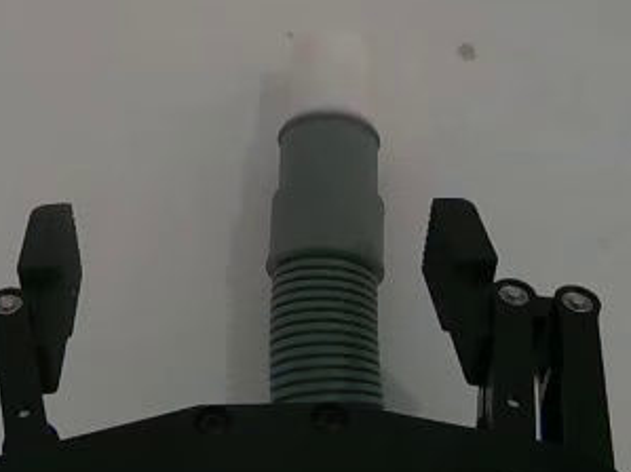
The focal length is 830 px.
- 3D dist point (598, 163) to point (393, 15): 6.4 centimeters
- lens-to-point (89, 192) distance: 19.2 centimeters
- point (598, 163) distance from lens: 20.4 centimeters
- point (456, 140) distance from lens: 20.5 centimeters
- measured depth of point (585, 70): 21.6 centimeters
